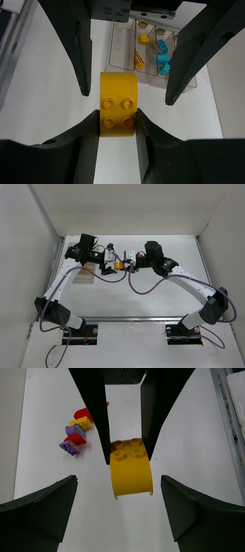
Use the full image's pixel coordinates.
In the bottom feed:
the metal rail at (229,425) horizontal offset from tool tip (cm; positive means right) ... +28
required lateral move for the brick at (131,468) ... right
